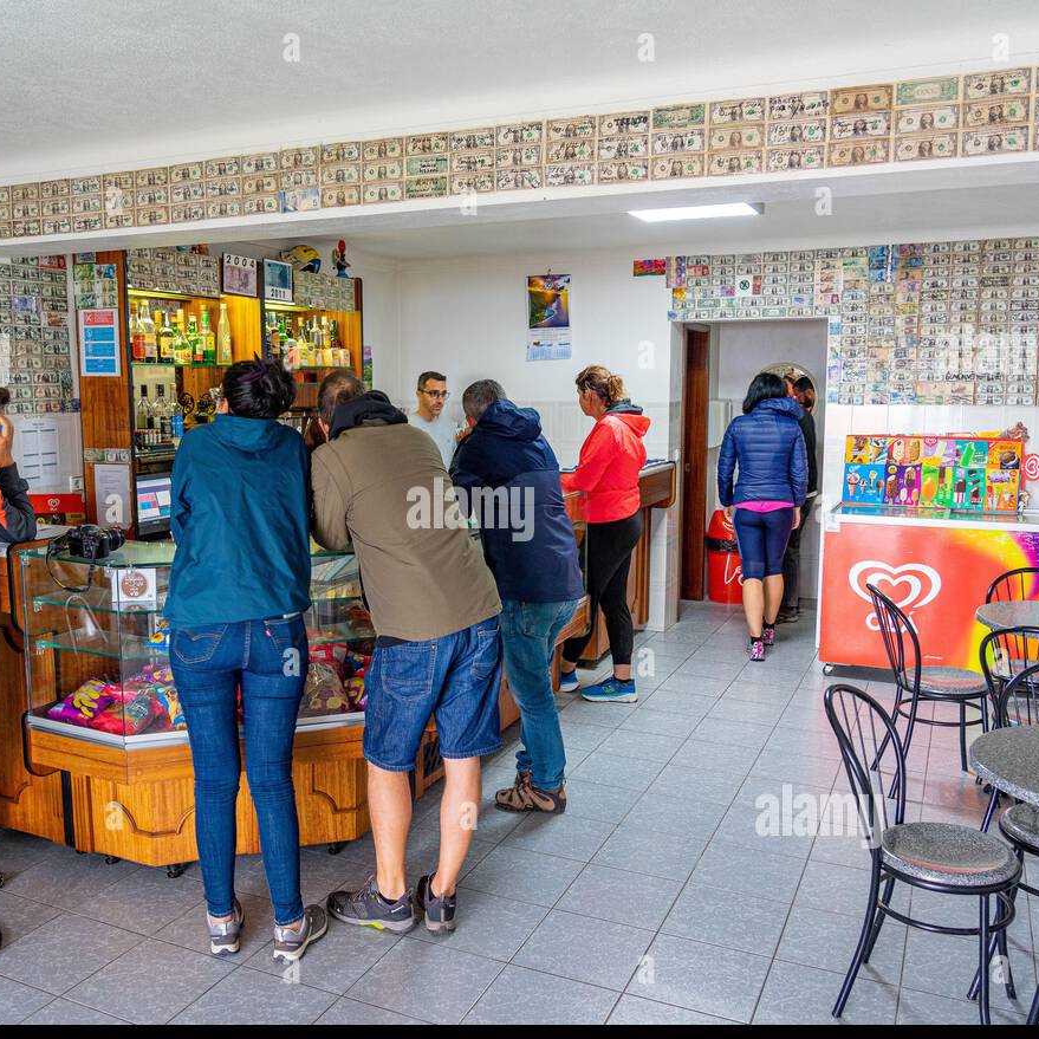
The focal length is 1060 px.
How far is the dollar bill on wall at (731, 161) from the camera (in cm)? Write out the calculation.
Opposite edges: (707, 165), (762, 161)
Physical size ≈ 18.5 cm
Size in pixels = √((762 - 707)² + (165 - 161)²) = 55 px
Depth = focal length × physical size / size in pixels = 1060 × 18.5 / 55 = 356.5 cm
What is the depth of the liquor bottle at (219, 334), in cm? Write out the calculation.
Opposite edges: (218, 304), (226, 365)
Physical size ≈ 36.9 cm
Size in pixels = √((226 - 218)² + (365 - 304)²) = 62 px
Depth = focal length × physical size / size in pixels = 1060 × 36.9 / 62 = 630.9 cm
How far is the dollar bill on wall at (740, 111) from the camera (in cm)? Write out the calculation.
Opposite edges: (710, 112), (765, 111)
Physical size ≈ 18.5 cm
Size in pixels = √((765 - 710)² + (112 - 111)²) = 55 px
Depth = focal length × physical size / size in pixels = 1060 × 18.5 / 55 = 356.5 cm
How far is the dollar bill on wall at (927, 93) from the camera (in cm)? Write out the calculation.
Opposite edges: (895, 93), (959, 88)
Physical size ≈ 20.1 cm
Size in pixels = √((959 - 895)² + (93 - 88)²) = 64 px
Depth = focal length × physical size / size in pixels = 1060 × 20.1 / 64 = 332.9 cm
